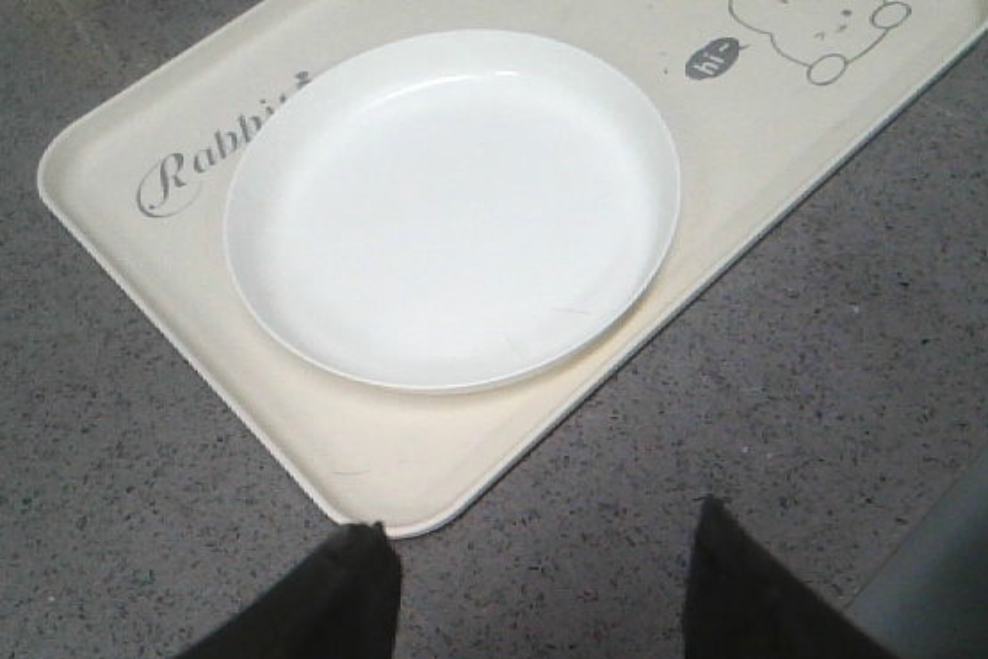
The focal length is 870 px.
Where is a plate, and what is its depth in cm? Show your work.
Position in the image: (456, 209)
Edges: (226, 211), (677, 211)
Size in the image = 677 - 226 = 451 px
True size ≈ 18.2 cm
Depth = focal length × true size / size in the image = 870 × 18.2 / 451 = 35.1 cm
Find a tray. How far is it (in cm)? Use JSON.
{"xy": [768, 89], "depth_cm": 38.9}
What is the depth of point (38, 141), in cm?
41.8
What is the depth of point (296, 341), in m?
0.335
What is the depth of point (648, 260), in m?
0.339
